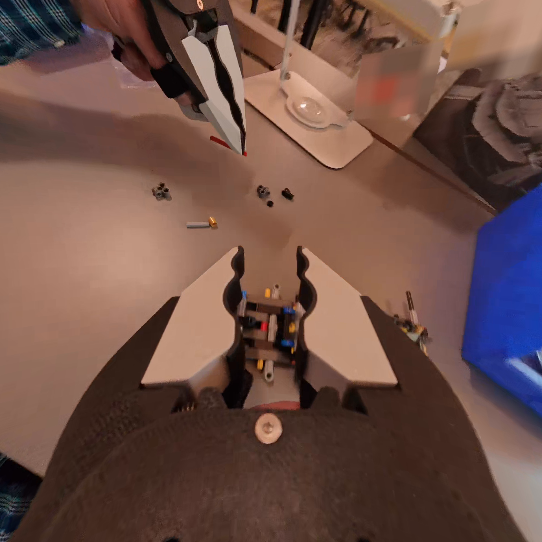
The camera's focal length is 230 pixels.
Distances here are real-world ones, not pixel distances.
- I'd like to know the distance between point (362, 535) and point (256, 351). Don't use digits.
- One hundred sixty-four millimetres.
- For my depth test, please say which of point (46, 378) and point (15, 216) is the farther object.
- Point (15, 216).
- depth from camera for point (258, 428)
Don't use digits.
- Fifty millimetres.
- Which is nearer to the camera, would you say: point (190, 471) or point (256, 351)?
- Point (190, 471).
